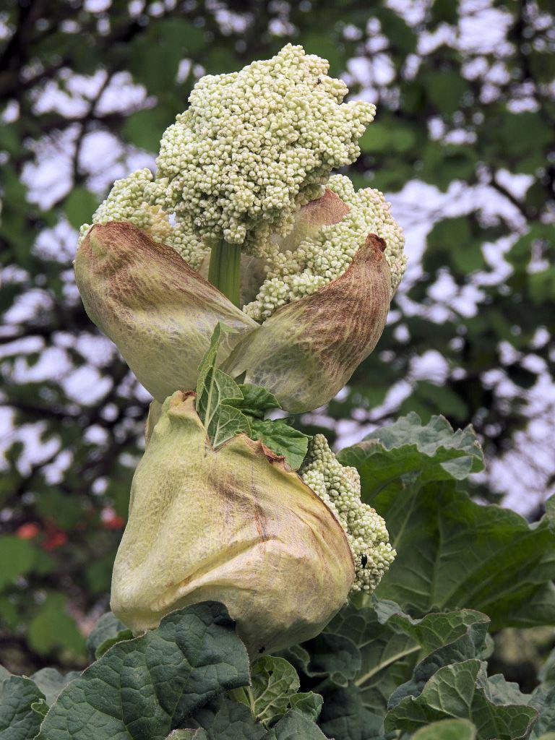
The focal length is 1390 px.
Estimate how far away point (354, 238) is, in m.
0.933
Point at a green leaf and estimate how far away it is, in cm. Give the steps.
Location: (412, 454)
Endpoints: (340, 462), (480, 445)
Size in the image = sqrt((480 - 340)^2 + (462 - 445)^2) = 141 px
Actual size: about 10.9 cm
Depth = focal length * actual size / size in the image = 1390 * 10.9 / 141 = 107.5 cm
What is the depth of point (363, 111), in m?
0.931
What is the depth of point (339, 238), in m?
0.933
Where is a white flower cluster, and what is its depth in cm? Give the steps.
Location: (257, 147)
Endpoints: (178, 214), (340, 81)
Size in the image = sqrt((340 - 178)^2 + (214 - 81)^2) = 210 px
Actual size: about 13.6 cm
Depth = focal length * actual size / size in the image = 1390 * 13.6 / 210 = 90.0 cm
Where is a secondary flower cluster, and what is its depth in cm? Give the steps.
Location: (349, 513)
Endpoints: (312, 439), (380, 579)
Size in the image = sqrt((380 - 312)^2 + (579 - 439)^2) = 156 px
Actual size: about 10.5 cm
Depth = focal length * actual size / size in the image = 1390 * 10.5 / 156 = 93.6 cm
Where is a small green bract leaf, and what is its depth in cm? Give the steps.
Location: (218, 397)
Endpoints: (217, 324), (225, 441)
Size in the image = sqrt((225 - 217)^2 + (441 - 324)^2) = 117 px
Actual size: about 7.4 cm
Depth = focal length * actual size / size in the image = 1390 * 7.4 / 117 = 87.9 cm
